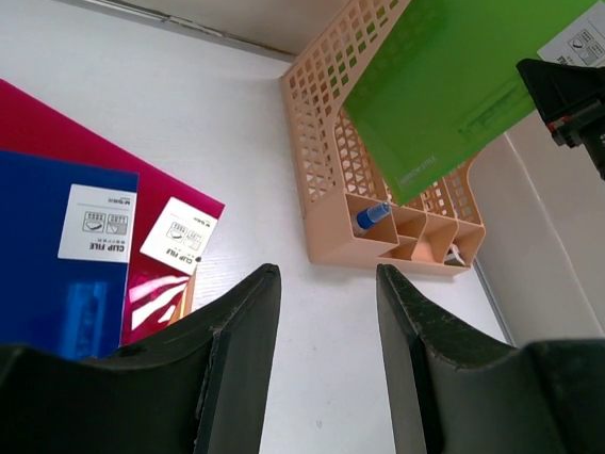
Suppose the red notebook got nudged directly away from the green folder. Would it move to the right or left in the image? Answer in JSON.
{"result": "left"}
Which side should I shove the green folder from, left or right, so it slides out of the frame across the closer side edge? Answer in JSON.
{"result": "left"}
If you pan a magnifier downward starting at the photo's top edge, which of the red notebook or the green folder does it pass over first? Answer in JSON.
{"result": "the green folder"}
Measuring in pixels up from the bottom edge of the photo, is the red notebook at a greater height than the green folder? Answer in JSON.
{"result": "no"}
